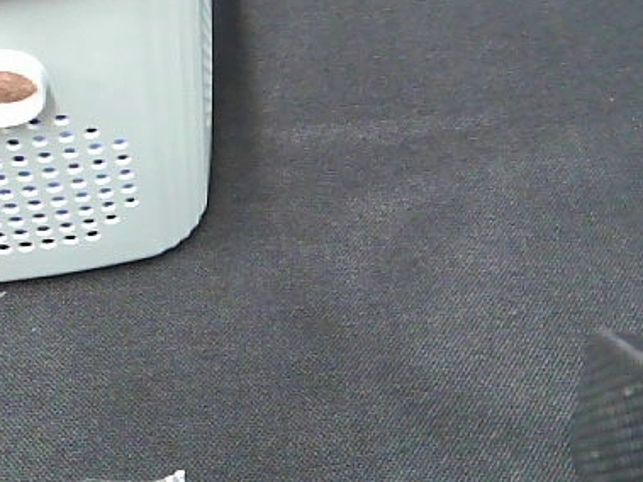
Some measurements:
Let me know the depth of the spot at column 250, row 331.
Approx. 40.2 cm
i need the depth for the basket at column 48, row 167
Approx. 33.4 cm
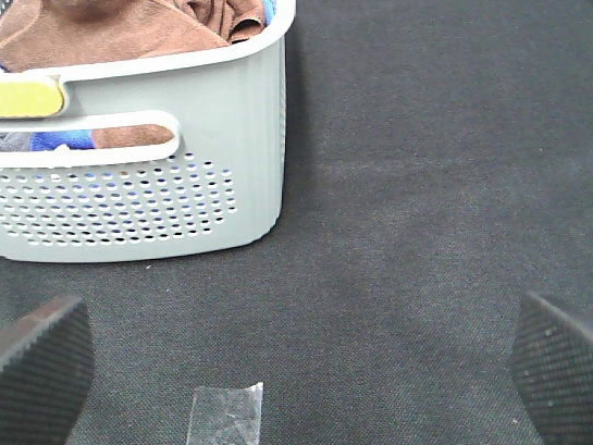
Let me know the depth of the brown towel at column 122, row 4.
Approx. 44.9 cm
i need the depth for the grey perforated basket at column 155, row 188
Approx. 34.2 cm
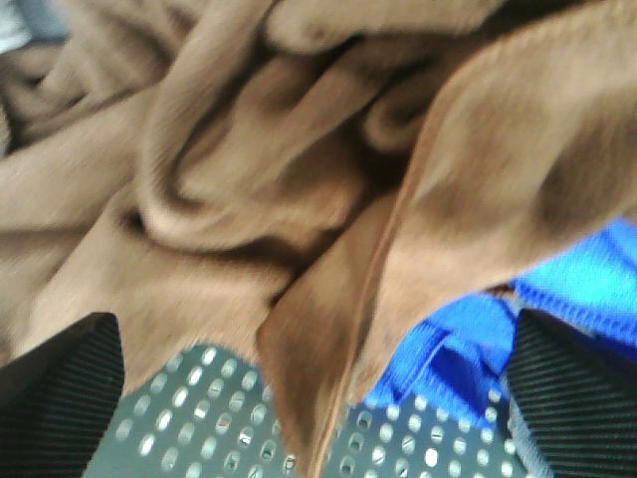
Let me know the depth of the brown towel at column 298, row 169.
Approx. 13.1 cm
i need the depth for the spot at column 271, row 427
Approx. 20.6 cm
